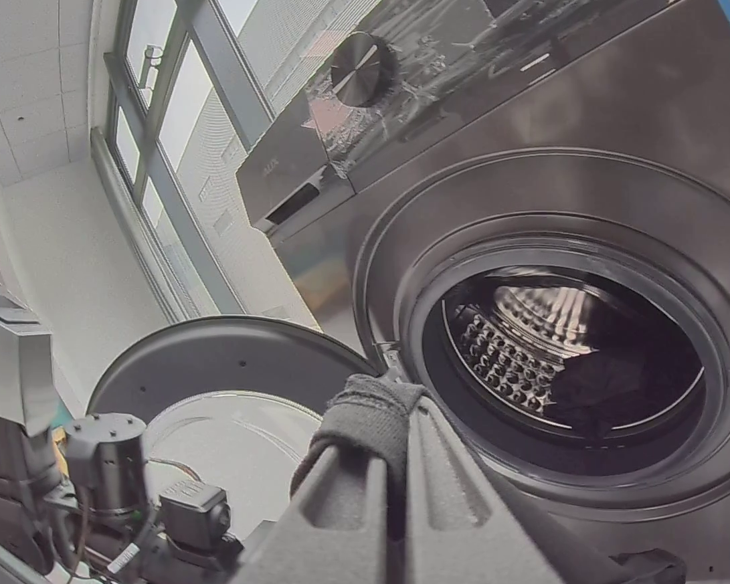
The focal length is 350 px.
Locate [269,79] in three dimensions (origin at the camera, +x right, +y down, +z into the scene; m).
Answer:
(-0.412, -0.857, 1.238)

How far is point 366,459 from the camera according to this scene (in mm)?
77

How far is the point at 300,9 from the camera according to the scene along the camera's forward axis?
0.957m

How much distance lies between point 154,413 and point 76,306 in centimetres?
388.1

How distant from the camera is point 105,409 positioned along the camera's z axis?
37.7 cm

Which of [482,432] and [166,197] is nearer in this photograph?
[482,432]

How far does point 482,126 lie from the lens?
208mm

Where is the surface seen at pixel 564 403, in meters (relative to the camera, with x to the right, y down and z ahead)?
(0.262, 0.160, 0.429)

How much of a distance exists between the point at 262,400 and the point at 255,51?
4.686 feet

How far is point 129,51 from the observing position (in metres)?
2.031

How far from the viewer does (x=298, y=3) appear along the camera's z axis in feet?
3.098

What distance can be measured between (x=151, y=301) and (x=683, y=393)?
4.286 meters

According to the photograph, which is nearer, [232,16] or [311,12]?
[311,12]

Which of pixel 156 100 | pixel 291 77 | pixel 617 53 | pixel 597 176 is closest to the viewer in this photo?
pixel 617 53

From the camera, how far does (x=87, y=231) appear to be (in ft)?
10.725

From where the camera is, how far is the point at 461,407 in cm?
43.0

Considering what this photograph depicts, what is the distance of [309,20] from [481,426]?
127.2 centimetres

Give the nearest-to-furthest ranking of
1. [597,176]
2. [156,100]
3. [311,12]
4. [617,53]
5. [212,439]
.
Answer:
[617,53], [597,176], [212,439], [311,12], [156,100]

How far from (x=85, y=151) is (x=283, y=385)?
4.611 metres

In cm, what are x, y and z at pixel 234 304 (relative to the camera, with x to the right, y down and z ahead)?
(-96.8, 11.6, 255.5)

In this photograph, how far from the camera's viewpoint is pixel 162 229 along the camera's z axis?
10.948 feet

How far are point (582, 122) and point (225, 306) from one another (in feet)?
8.840

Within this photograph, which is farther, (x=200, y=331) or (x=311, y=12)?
(x=311, y=12)
